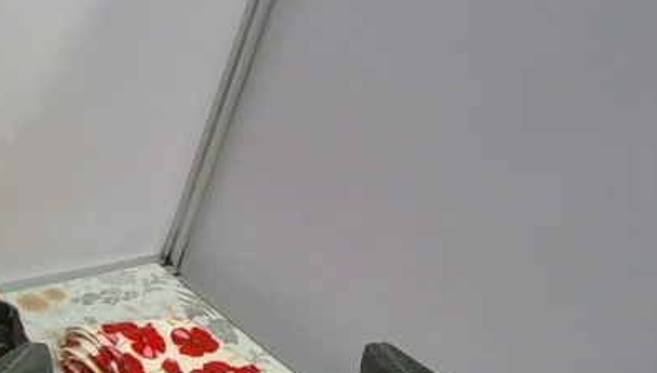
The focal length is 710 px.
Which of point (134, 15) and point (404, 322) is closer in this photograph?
point (134, 15)

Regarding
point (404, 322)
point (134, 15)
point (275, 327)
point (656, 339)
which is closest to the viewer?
point (656, 339)

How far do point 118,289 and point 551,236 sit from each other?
56.6 centimetres

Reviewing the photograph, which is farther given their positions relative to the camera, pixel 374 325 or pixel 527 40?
pixel 374 325

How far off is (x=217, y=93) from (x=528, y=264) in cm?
49.7

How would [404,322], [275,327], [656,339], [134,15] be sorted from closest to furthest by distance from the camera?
[656,339] < [134,15] < [404,322] < [275,327]

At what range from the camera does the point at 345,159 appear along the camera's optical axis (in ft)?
3.20

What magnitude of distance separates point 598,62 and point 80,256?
0.69 meters

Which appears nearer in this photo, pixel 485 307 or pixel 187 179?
pixel 485 307

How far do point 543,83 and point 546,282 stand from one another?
221 mm

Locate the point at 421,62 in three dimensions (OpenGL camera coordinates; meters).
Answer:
(0.107, 0.148, -0.911)

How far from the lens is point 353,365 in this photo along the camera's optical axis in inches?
38.80

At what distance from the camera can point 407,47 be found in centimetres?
91.9

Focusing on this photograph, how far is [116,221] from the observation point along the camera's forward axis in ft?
3.31

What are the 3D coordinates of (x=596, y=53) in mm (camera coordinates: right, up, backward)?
(274, 135, -807)

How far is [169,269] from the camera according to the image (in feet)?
3.69

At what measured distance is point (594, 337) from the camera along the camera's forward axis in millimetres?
820

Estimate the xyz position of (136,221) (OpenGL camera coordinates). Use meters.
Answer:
(-0.291, -0.052, -1.047)

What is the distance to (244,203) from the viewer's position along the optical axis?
1073 mm

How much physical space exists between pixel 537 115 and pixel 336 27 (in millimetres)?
287

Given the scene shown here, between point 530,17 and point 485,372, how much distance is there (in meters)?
0.41

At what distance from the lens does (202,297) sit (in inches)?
44.39

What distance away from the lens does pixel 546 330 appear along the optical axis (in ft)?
2.77
